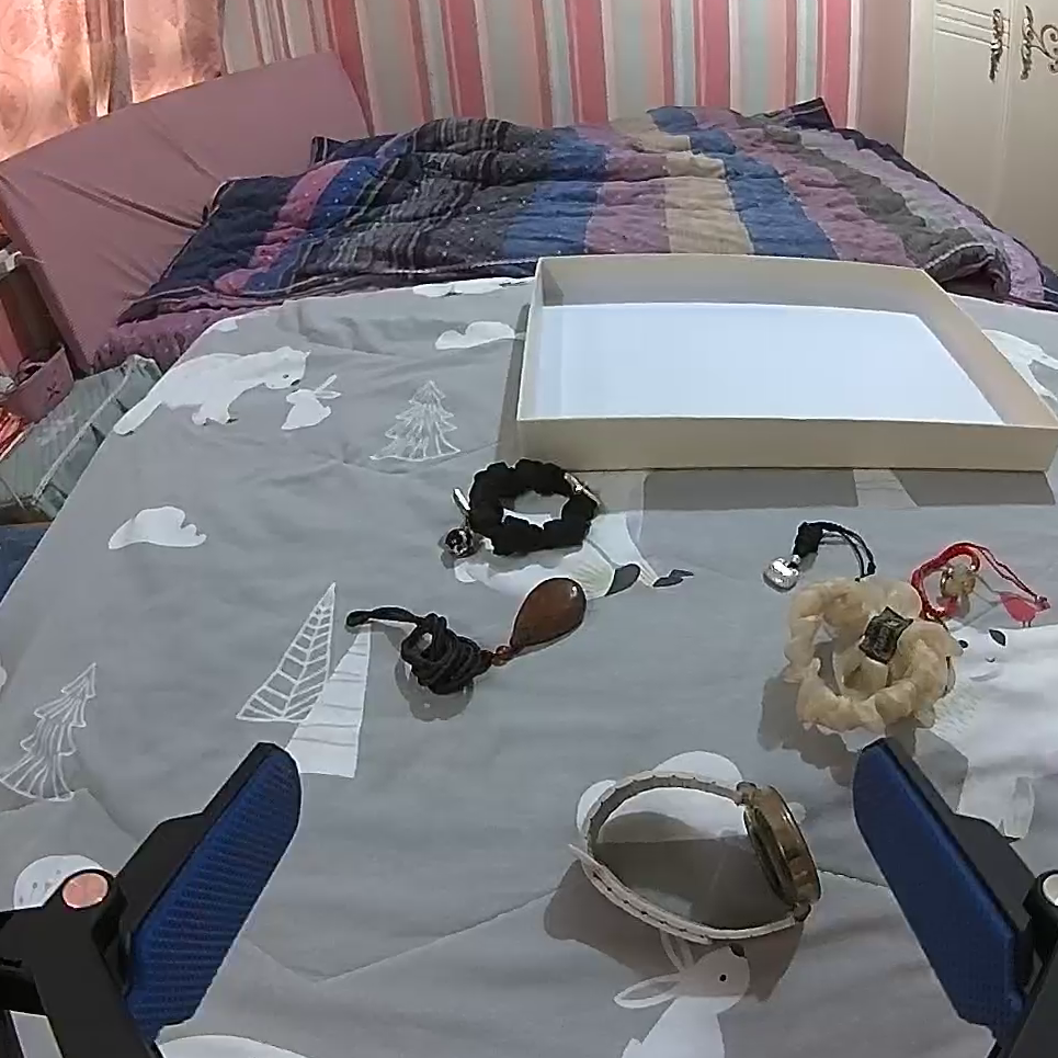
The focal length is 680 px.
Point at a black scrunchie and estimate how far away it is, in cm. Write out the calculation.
Location: (496, 487)
Edges: (467, 514), (593, 497)
Apparent size = sqrt((593 - 467)^2 + (514 - 497)^2) = 127 px
Actual size ≈ 6.2 cm
Depth = focal length * actual size / apparent size = 680 * 6.2 / 127 = 33.2 cm
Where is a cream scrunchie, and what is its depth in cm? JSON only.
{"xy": [874, 694], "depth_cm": 23.2}
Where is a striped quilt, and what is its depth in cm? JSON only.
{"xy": [447, 200], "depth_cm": 151.8}
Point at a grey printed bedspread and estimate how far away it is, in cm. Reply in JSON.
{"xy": [441, 1056], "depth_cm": 16.9}
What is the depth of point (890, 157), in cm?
187.2
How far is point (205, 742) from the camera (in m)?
0.252
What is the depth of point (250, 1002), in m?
0.177
